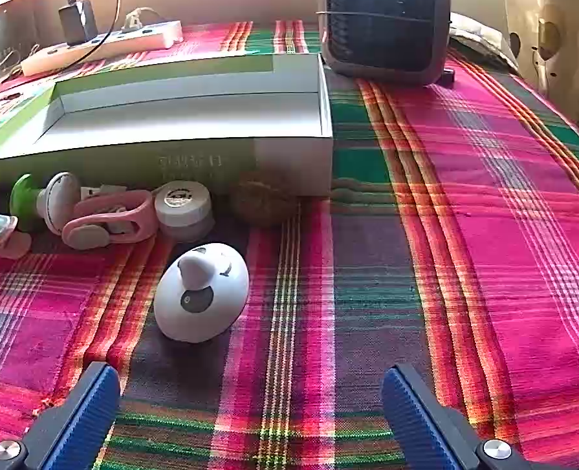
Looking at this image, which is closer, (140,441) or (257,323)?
(140,441)

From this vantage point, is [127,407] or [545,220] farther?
[545,220]

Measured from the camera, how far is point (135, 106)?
313 mm

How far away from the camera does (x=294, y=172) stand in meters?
0.198

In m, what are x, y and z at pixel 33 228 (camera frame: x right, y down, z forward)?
(-0.141, -0.006, 0.189)

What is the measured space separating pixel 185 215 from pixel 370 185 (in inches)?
4.05

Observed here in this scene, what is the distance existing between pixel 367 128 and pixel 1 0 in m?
0.659

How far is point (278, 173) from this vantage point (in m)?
0.196

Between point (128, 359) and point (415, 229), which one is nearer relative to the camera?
point (128, 359)

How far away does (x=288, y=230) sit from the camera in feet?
0.625

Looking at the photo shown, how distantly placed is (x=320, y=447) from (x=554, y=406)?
92 mm

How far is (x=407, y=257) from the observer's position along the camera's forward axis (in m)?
0.176

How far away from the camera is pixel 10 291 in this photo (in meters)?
0.162

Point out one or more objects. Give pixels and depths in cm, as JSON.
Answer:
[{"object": "dark fan heater", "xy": [384, 13], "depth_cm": 29.3}, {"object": "open green-and-white box", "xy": [179, 115], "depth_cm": 29.1}, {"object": "white egg-shaped gadget", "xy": [202, 291], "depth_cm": 13.7}, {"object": "power strip", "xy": [108, 44], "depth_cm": 46.7}]

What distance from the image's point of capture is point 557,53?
0.369m

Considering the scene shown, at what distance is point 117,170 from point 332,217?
0.116 metres

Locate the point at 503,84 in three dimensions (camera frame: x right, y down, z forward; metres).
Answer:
(0.238, -0.167, 0.370)

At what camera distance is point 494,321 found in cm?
14.7
